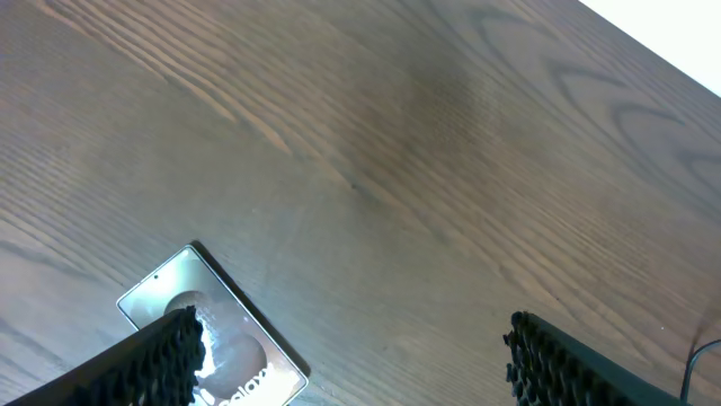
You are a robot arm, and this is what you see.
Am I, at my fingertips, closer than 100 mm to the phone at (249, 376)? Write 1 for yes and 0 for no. 0
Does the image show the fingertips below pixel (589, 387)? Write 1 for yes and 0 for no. 0
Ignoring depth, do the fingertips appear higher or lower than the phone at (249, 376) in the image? higher
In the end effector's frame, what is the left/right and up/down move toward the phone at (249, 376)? 99 mm to the left; 205 mm down
